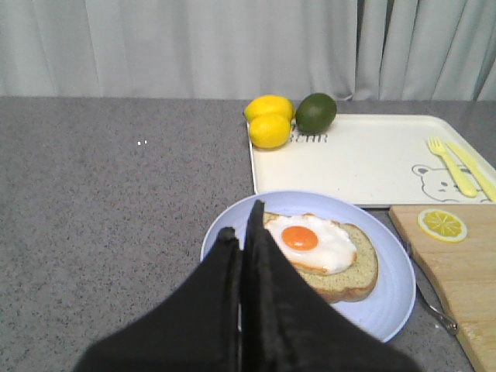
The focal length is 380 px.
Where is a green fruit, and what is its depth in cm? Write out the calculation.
Location: (315, 112)
Opposite edges: (302, 133), (328, 95)
Size in the image = sqrt((328 - 302)^2 + (133 - 95)^2) = 46 px
Real size: about 7.9 cm
Distance from the camera = focal length * real size / size in the image = 380 * 7.9 / 46 = 65.3 cm
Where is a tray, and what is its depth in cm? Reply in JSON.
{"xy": [373, 160], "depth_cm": 61.8}
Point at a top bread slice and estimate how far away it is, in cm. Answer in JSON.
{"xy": [352, 284], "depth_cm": 39.1}
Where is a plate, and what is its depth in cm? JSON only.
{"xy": [381, 314], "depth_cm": 38.2}
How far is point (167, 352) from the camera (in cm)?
5.6
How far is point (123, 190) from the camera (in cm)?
53.7
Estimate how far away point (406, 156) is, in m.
0.633
